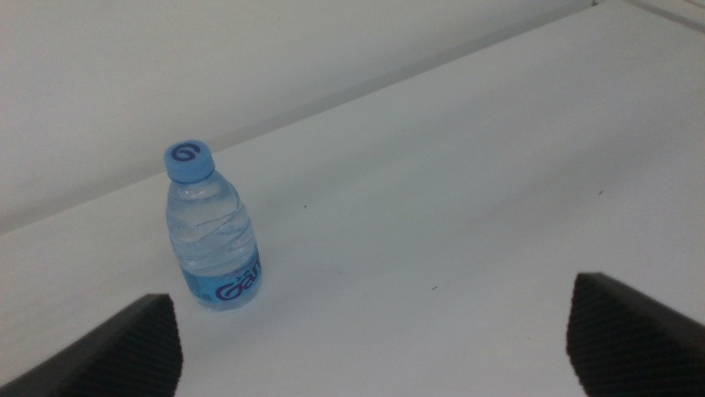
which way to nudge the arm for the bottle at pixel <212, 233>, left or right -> It's left for the bottle at pixel <212, 233>.
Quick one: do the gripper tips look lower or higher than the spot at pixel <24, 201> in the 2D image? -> The gripper tips are lower in the 2D image.
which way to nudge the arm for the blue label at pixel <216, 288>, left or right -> It's left for the blue label at pixel <216, 288>.
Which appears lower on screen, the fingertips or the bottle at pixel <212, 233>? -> The fingertips are lower in the photo.
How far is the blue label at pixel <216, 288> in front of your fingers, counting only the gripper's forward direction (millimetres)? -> 270 mm forward.
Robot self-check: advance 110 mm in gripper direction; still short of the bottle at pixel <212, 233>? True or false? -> True.
